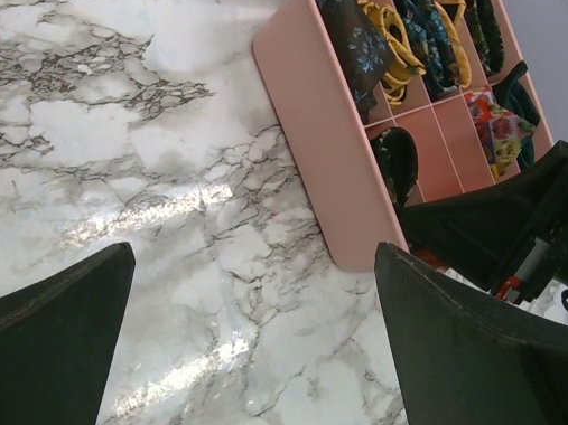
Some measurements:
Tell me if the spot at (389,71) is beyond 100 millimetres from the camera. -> yes
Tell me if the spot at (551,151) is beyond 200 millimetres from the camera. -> yes
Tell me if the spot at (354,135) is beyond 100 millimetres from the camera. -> yes
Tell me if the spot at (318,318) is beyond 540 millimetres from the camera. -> no
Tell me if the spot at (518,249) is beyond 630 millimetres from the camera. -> no
